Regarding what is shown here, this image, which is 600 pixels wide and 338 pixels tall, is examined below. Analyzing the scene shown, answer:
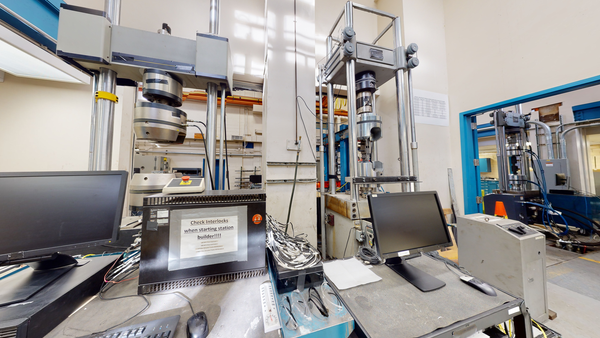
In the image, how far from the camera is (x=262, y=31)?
257cm

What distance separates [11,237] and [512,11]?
3.77 m

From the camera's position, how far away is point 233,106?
2819 millimetres

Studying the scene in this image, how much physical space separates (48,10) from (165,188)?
4.98ft

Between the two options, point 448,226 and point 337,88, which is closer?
point 448,226

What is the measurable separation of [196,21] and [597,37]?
3.72 meters

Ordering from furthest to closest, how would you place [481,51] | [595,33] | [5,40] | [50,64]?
[481,51] → [595,33] → [50,64] → [5,40]

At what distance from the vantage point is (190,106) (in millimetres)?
2588

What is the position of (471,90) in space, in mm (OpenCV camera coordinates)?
(1921, -902, 2354)

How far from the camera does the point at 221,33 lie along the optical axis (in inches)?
96.6

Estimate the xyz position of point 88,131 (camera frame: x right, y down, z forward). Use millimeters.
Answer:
(-2093, -375, 1750)

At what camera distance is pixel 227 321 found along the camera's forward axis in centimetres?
54

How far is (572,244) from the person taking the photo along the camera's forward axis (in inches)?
99.7

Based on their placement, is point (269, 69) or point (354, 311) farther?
point (269, 69)

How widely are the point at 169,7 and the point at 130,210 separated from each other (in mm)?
2452

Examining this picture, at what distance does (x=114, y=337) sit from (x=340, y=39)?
8.73 ft

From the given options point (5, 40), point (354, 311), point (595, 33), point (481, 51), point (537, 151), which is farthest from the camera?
point (537, 151)

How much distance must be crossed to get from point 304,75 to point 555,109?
5.26m

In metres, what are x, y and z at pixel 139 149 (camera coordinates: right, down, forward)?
(-2.00, -0.25, 2.26)

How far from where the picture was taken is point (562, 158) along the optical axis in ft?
11.7

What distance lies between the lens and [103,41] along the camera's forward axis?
817 mm

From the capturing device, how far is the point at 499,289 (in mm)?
883

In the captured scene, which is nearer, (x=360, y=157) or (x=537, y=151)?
(x=360, y=157)
